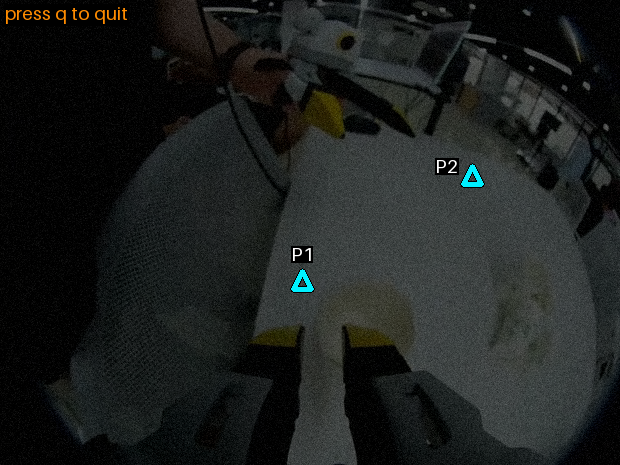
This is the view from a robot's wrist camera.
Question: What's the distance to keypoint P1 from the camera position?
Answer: 24.0cm

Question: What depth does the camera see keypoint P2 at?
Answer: 41.1cm

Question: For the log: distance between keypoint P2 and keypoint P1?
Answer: 49.5cm

